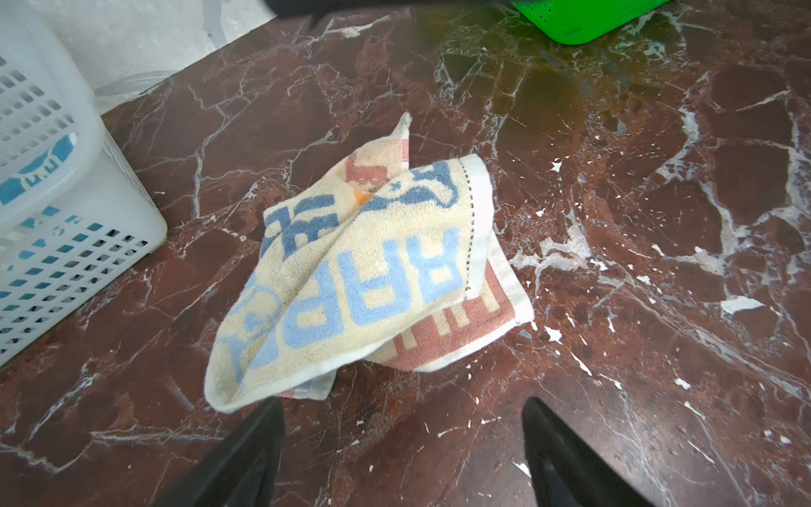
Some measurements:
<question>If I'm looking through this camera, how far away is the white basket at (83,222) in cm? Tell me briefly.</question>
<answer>18.9cm.</answer>
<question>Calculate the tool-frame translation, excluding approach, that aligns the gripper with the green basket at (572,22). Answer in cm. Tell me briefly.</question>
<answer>Move 17.6cm to the right and 15.4cm up.</answer>
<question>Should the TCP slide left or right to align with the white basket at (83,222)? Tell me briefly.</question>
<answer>Should be left.</answer>
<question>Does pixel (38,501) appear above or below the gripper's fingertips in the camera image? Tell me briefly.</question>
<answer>Pixel (38,501) appears below the gripper's fingertips in the camera image.</answer>
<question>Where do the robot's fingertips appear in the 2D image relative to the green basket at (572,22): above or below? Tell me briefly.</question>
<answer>In the 2D image, the robot's fingertips are below the green basket at (572,22).</answer>
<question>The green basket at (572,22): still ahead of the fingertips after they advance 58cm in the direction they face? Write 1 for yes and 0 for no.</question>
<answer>0</answer>
